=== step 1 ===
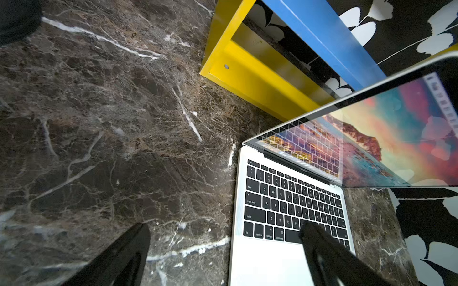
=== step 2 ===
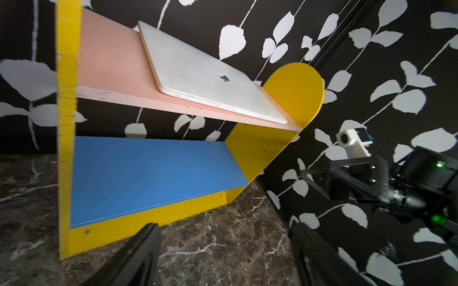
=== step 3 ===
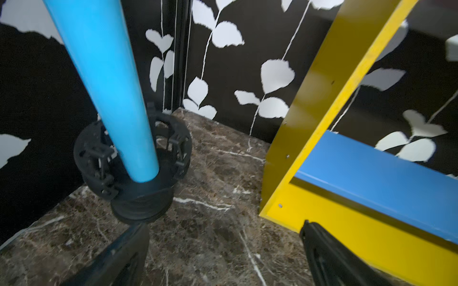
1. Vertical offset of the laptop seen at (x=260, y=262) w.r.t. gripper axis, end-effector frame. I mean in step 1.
139 millimeters down
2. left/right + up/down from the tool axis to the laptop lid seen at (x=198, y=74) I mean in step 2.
45 millimeters to the left, then 56 millimeters up
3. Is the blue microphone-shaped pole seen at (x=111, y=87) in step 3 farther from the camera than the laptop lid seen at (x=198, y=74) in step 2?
no
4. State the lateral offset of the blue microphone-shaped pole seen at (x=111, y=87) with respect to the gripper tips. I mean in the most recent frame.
76 millimeters to the left
